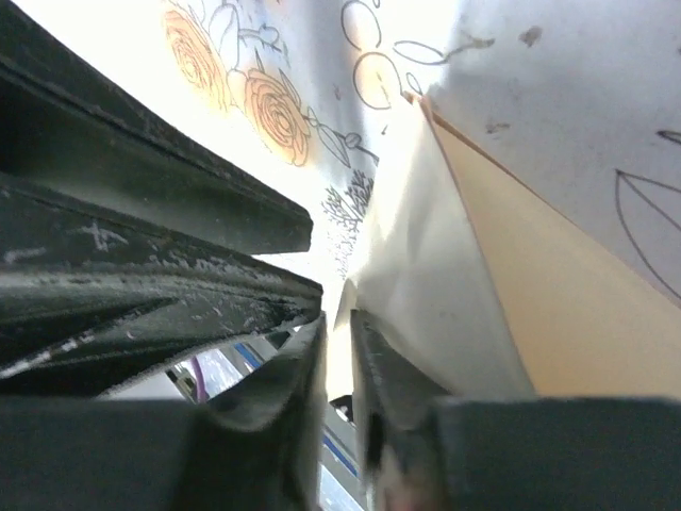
the spot at pixel (379, 150) range from camera: 9.9 cm
the spot at pixel (485, 266) range from camera: 7.9 cm
the spot at pixel (196, 135) range from camera: 17.1 cm
the spot at pixel (402, 26) range from camera: 7.6 cm
the spot at pixel (487, 289) range from camera: 7.9 cm
the spot at pixel (116, 157) range from camera: 8.7 cm
